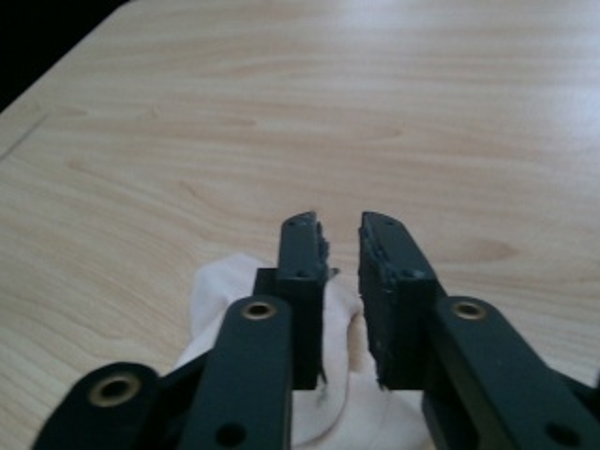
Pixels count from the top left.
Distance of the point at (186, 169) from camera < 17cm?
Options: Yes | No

No

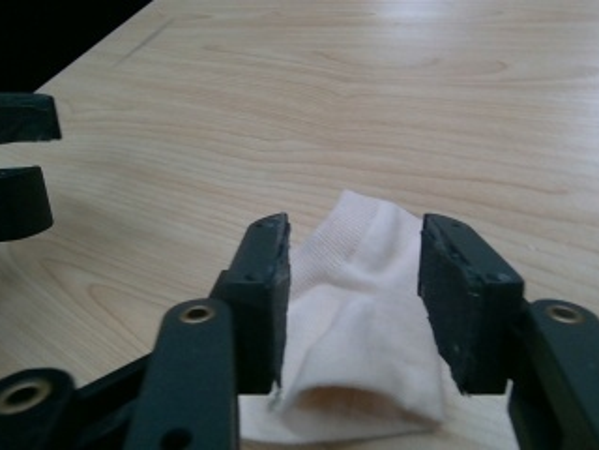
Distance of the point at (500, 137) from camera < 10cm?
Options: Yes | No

No

